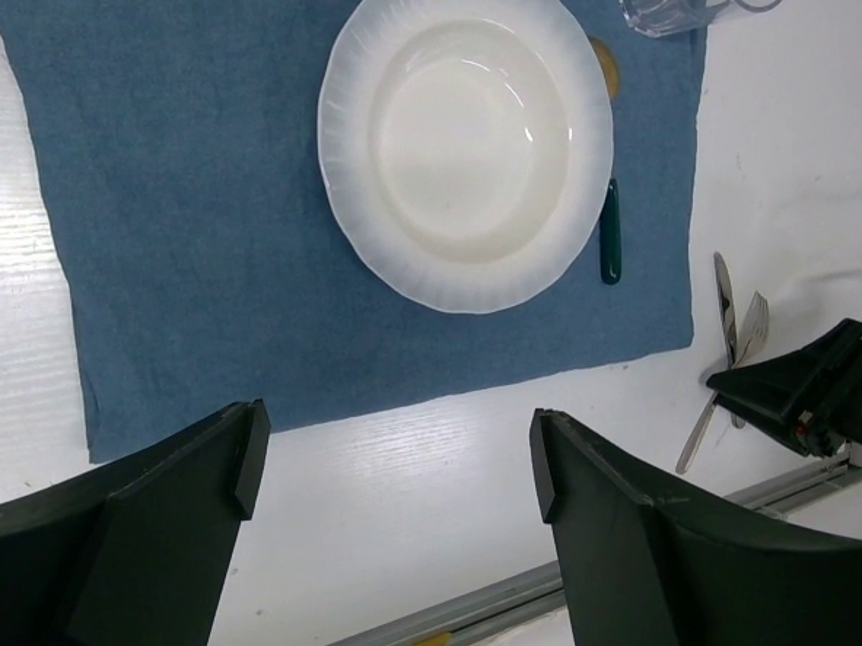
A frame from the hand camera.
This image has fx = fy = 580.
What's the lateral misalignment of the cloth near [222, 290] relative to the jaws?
left: 11 centimeters

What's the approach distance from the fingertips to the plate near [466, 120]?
28 centimeters

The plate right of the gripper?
yep

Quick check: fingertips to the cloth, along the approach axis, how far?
16 centimeters

